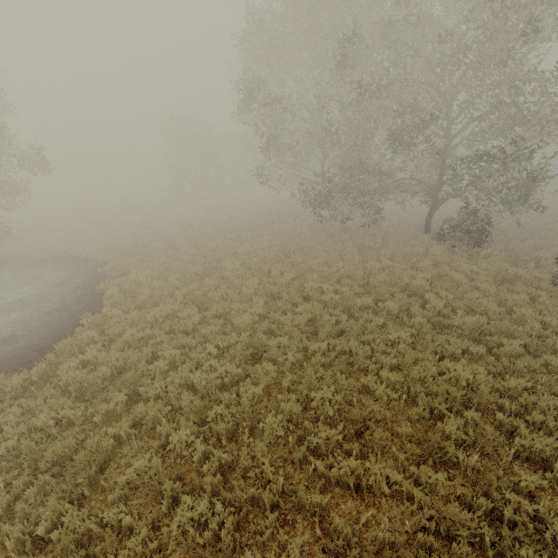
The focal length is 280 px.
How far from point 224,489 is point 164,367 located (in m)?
3.27

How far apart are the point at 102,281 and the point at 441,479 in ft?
48.5

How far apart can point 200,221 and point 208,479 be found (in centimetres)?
2463

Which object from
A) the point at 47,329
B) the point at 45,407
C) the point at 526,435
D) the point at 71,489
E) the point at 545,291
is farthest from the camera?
the point at 545,291

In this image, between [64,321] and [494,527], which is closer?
[494,527]

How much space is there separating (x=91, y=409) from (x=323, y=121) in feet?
66.7

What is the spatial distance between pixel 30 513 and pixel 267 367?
4.40 meters

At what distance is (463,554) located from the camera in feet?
11.6

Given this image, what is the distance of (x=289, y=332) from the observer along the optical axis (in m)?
8.23

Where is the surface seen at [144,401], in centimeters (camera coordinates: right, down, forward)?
(-300, 273, 621)

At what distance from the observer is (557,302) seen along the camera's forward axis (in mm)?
9984

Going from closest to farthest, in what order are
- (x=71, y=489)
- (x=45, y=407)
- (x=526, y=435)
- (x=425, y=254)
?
1. (x=71, y=489)
2. (x=526, y=435)
3. (x=45, y=407)
4. (x=425, y=254)

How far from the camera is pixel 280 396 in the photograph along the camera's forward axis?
6059 mm

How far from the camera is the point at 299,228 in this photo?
818 inches

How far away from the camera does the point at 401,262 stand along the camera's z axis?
45.8 feet

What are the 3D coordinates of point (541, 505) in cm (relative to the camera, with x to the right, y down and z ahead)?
(369, 317, 391)

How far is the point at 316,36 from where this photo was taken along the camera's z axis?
707 inches

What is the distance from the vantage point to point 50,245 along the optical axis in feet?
58.0

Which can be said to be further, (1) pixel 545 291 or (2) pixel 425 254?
(2) pixel 425 254
